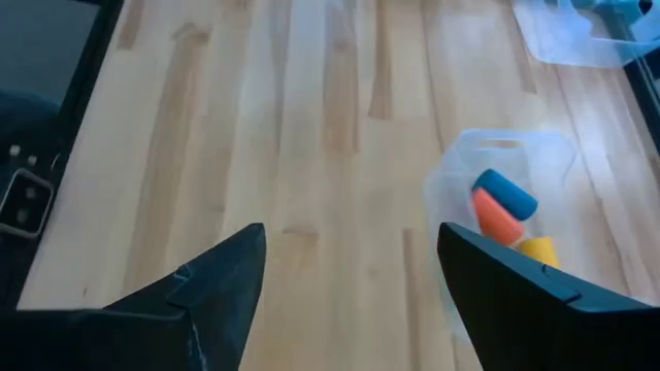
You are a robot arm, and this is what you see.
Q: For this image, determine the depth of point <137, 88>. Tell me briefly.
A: Point <137, 88> sits about 33.7 cm away.
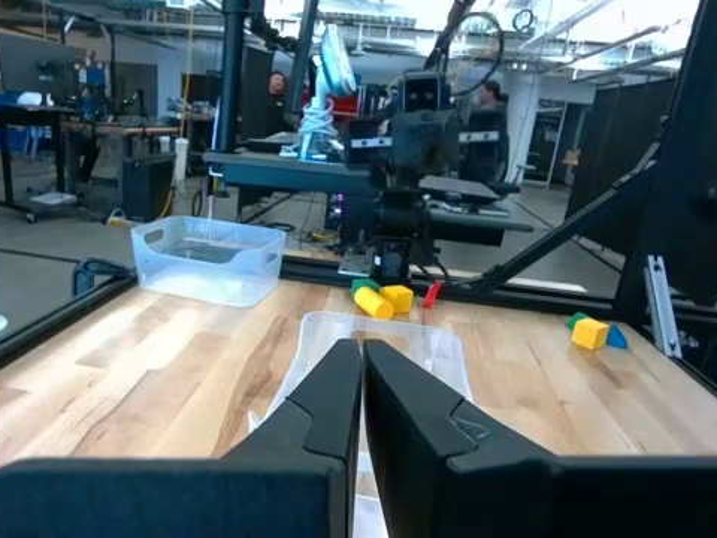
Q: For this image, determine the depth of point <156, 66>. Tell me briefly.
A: Point <156, 66> sits about 442.5 cm away.
